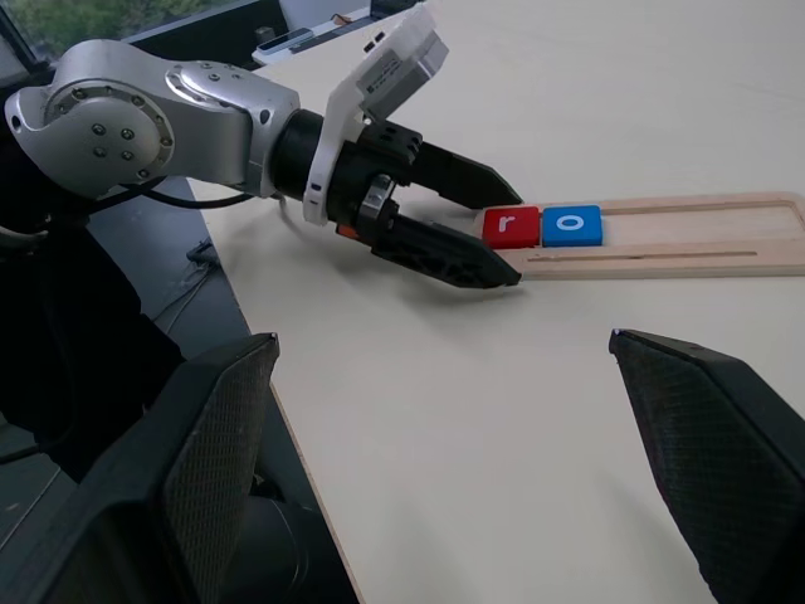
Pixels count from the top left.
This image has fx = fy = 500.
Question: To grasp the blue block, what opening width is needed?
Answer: 1.3 inches

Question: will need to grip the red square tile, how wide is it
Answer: 1.3 inches

